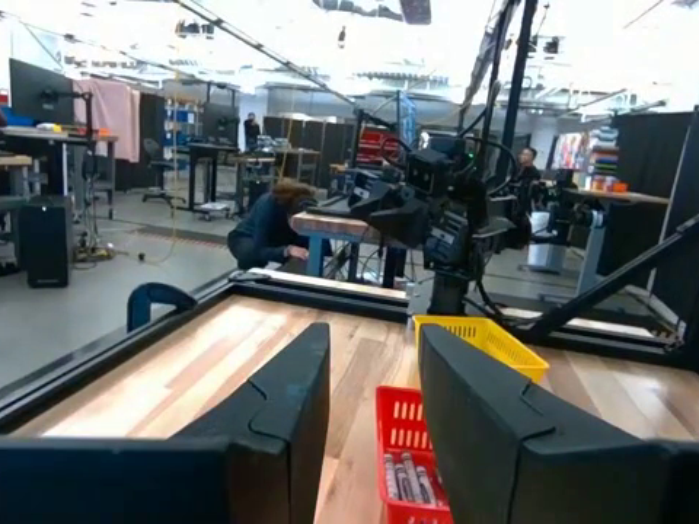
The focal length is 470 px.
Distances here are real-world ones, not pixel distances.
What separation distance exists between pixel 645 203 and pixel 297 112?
3.257m

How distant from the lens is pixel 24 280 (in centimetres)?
337.7

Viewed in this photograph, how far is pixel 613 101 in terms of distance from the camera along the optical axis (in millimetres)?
4321

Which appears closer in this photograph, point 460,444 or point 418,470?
point 460,444

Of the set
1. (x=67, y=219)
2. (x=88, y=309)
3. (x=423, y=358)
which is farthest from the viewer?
(x=67, y=219)

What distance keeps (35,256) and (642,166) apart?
181.31 inches

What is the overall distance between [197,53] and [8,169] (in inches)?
89.98

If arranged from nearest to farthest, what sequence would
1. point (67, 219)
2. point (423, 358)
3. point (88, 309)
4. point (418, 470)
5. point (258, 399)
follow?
point (258, 399) < point (423, 358) < point (418, 470) < point (88, 309) < point (67, 219)

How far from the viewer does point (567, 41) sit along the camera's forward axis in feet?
14.094

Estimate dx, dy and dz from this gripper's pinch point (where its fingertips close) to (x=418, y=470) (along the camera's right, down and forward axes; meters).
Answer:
(0.051, 0.155, 0.285)

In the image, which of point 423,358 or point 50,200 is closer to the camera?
point 423,358

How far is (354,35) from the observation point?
14.760ft

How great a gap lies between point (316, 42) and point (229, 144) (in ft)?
4.573

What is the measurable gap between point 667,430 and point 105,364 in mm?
623

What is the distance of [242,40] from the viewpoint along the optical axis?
15.152ft

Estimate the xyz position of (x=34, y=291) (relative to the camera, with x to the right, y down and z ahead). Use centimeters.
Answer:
(-218.2, 20.7, 317.7)

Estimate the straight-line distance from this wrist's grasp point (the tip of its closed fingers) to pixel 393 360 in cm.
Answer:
53.5

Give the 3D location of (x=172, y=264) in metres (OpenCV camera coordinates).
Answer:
(-1.578, 0.020, 4.157)

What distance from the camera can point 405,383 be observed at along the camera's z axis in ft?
1.861

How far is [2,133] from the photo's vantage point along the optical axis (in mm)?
3448

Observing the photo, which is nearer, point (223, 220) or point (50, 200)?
point (50, 200)

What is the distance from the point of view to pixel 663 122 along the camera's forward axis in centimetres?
357.8

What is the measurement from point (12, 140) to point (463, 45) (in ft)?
12.760

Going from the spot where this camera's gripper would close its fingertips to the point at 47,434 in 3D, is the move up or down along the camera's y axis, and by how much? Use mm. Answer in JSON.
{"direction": "down", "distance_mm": 131}

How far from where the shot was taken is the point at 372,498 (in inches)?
14.67

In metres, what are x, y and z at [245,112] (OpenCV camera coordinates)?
(-1.109, -1.585, 4.990)

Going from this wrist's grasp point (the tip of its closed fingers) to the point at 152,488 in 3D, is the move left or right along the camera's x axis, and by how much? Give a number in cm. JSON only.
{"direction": "left", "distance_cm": 2.2}
